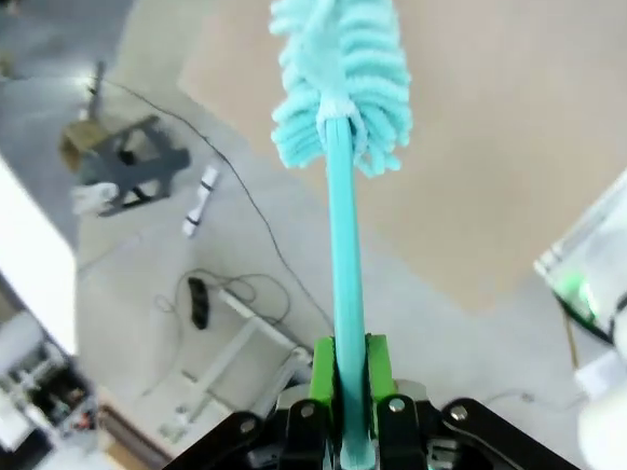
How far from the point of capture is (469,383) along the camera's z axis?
1669 mm

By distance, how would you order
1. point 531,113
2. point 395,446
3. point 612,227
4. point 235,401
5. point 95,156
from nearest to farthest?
point 395,446 → point 531,113 → point 612,227 → point 95,156 → point 235,401

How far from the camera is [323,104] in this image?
0.159m

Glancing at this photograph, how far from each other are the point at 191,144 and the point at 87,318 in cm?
214.7

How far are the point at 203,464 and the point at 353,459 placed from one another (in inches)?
2.35

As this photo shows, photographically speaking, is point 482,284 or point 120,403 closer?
point 482,284

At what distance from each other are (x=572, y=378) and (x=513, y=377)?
299mm

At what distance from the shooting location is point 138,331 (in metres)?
2.625

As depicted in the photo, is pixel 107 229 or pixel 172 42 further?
pixel 107 229

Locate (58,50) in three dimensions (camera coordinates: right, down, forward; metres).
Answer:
(-1.618, -1.177, 1.914)

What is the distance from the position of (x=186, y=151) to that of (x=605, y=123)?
5.657 feet

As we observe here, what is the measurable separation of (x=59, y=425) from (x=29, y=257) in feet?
12.680

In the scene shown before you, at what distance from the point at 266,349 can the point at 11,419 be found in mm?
3907

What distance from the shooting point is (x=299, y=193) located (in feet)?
5.307

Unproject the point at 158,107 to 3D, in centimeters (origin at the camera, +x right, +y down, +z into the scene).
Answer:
(-76.5, -62.9, 175.9)

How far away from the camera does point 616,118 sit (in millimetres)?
360

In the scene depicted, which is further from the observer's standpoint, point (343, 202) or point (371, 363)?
point (343, 202)

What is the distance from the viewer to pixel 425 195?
507 millimetres

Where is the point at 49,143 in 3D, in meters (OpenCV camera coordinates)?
(-1.856, -0.649, 2.265)

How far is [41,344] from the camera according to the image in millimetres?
3988

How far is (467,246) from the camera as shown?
1.680ft

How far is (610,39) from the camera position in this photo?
32.4 cm

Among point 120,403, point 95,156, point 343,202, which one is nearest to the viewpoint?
point 343,202
